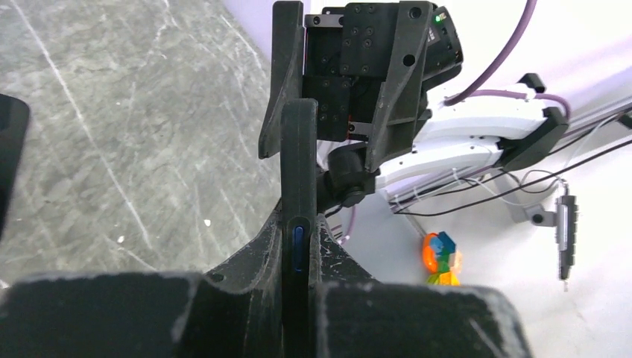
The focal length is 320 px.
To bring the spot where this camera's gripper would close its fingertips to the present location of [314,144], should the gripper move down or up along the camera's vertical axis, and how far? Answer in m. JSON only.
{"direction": "up", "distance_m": 0.030}

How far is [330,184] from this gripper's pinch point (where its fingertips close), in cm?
37.9

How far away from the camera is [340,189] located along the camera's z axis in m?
0.504

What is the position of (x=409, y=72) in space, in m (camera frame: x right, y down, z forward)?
(0.060, -0.069, 0.203)

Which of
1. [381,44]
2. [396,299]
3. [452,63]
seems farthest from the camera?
[452,63]

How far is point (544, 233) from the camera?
40.33 inches

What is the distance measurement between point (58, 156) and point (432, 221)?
97.6 cm

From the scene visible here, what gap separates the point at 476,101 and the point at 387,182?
0.168 metres

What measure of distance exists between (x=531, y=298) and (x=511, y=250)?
31.3 centimetres

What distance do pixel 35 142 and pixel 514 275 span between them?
1378 mm

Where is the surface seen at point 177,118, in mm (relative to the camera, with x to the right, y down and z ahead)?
(-194, -88, 452)

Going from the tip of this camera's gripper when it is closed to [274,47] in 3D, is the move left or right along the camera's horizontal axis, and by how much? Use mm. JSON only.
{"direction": "left", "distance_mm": 23}

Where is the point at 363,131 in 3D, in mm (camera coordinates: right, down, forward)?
(39, -40, 259)

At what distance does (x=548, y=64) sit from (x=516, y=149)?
0.335 meters

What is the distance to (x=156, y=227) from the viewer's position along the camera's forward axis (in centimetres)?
36.3

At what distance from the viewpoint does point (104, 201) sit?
0.333 meters

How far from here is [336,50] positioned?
24.8cm

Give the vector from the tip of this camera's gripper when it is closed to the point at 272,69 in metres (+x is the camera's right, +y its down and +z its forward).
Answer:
(-0.023, -0.094, 0.071)

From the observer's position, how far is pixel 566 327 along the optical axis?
1316 mm

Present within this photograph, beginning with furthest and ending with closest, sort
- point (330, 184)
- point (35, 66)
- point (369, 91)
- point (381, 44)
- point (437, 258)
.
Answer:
point (437, 258) > point (330, 184) > point (35, 66) > point (369, 91) > point (381, 44)

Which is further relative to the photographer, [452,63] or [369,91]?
[452,63]

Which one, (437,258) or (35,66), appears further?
(437,258)

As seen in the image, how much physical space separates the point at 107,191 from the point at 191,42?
31.6 centimetres

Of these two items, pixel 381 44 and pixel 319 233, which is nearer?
pixel 319 233

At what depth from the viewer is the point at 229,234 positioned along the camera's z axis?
0.435 m

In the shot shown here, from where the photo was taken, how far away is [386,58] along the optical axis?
9.04 inches

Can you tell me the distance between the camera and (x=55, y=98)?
0.339 meters
